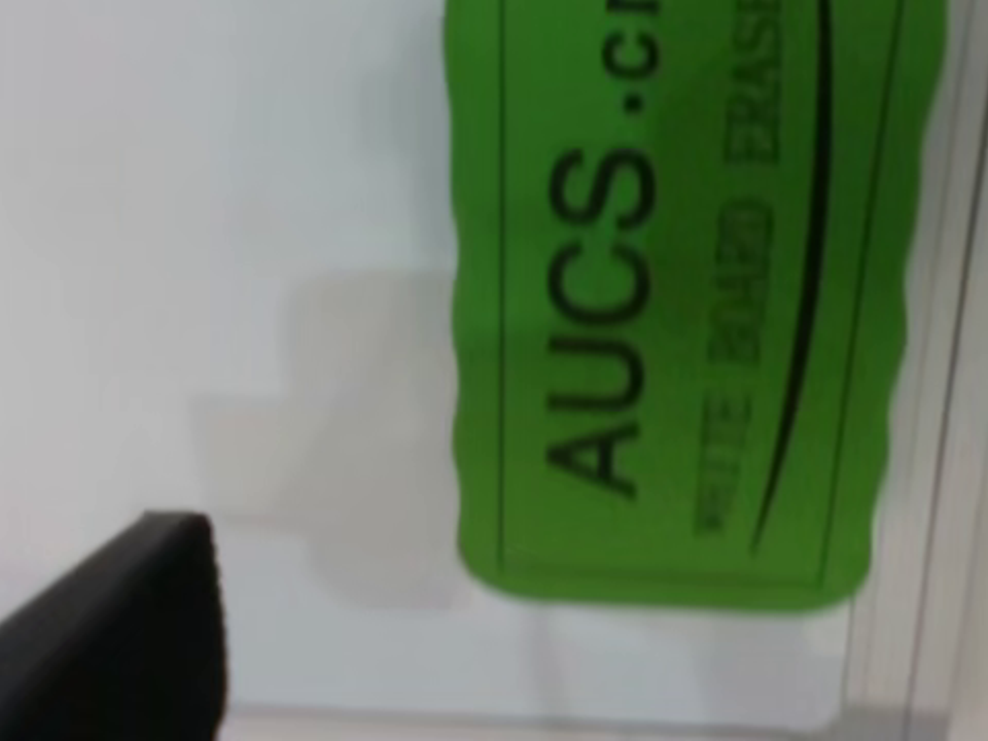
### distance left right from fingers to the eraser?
Right by 1.1cm.

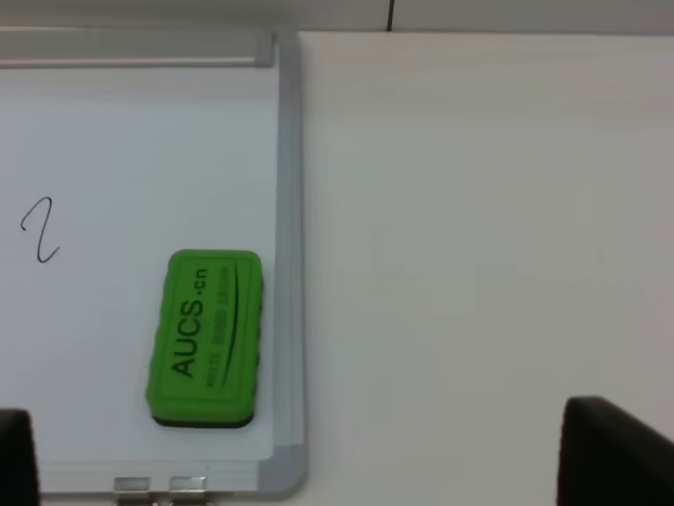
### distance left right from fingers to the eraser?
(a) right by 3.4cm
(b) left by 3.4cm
(b) left by 3.4cm

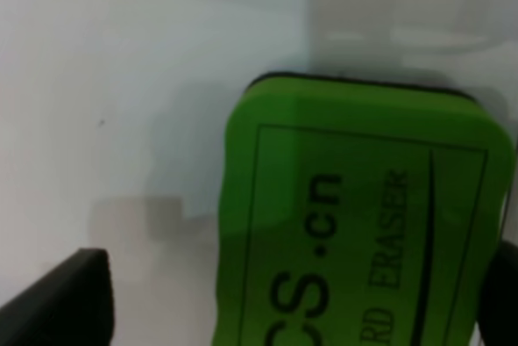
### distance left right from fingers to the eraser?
Right by 1.7cm.

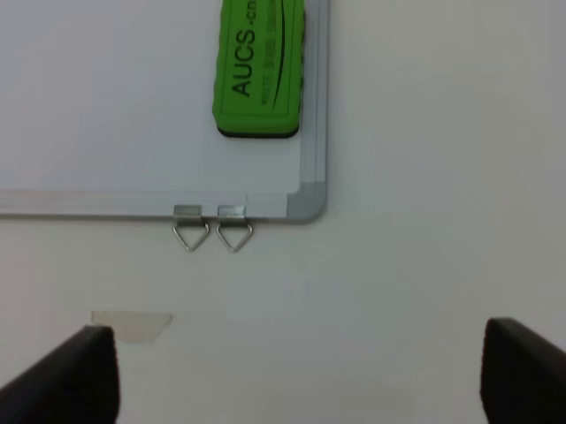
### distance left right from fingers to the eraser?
Left by 1.2cm.

